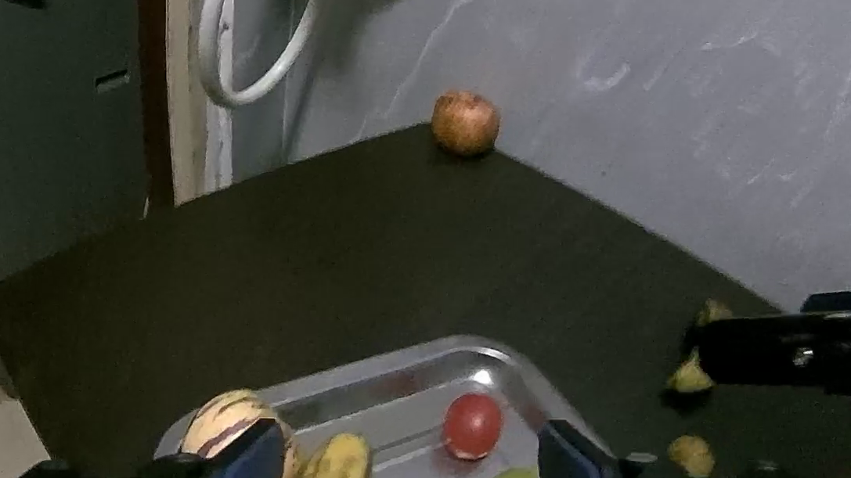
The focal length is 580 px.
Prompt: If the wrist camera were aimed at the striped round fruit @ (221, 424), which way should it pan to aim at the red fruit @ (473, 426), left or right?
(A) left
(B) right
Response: B

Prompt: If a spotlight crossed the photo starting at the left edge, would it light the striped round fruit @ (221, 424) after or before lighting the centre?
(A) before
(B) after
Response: A

